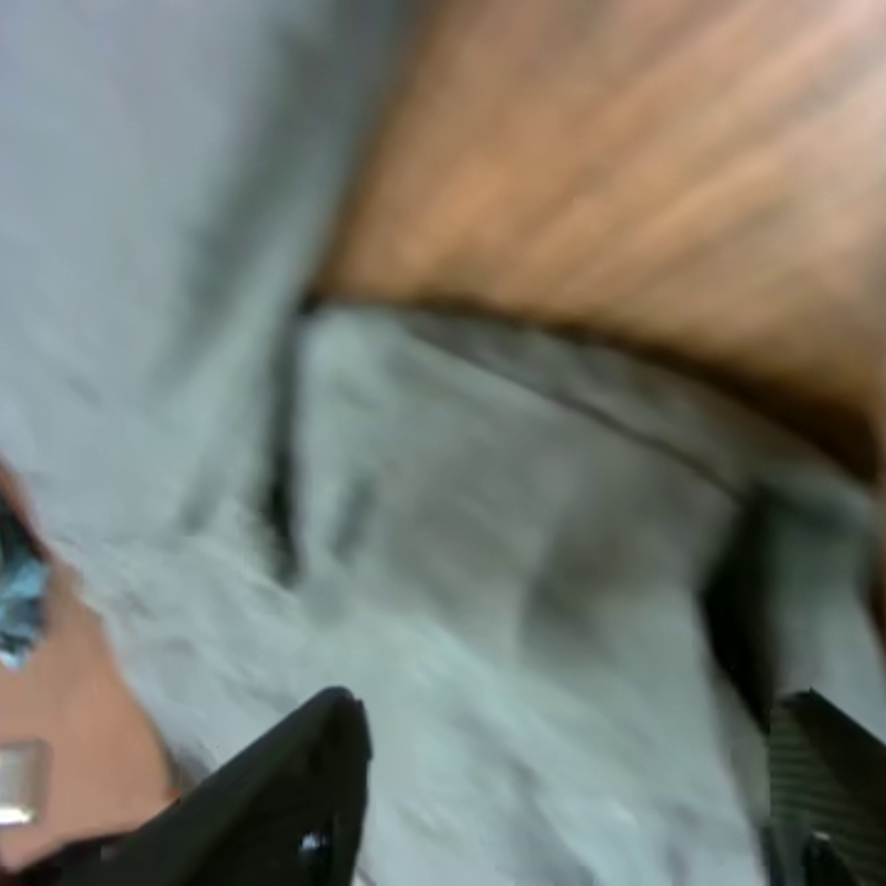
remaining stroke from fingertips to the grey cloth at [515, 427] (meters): 0.076
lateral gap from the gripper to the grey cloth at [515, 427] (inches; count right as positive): -0.4
